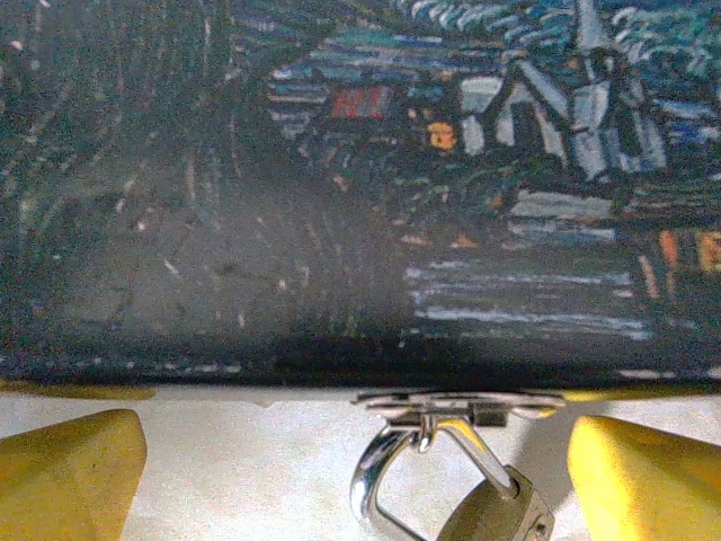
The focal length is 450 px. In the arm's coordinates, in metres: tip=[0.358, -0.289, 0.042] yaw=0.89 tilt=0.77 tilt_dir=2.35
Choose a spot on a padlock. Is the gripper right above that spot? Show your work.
Padlock: pixel (487, 517)
Spot straight below the gripper: (345, 431)
Error right in the picture ≈ 0.027 m
Error up in the picture ≈ -0.016 m
Picture right, in the arm's axes = (cos(yaw), sin(yaw)) = (cos(0.89), sin(0.89)) = (0.629, 0.777)
Picture up, in the arm's axes = (-sin(yaw), cos(yaw)) = (-0.777, 0.629)
Move = error right × picture right + error up × picture up = 0.027 × (0.629, 0.777) + (-0.016) × (-0.777, 0.629) = (0.029, 0.011) m
New position = tip + move = (0.358, -0.289) + (0.029, 0.011) = (0.387, -0.278) m
Distance to move = √(0.029² + 0.011²) = 0.031 m
Lined up (within 0.02 m)? 0.031 ≥ 0.02, so no
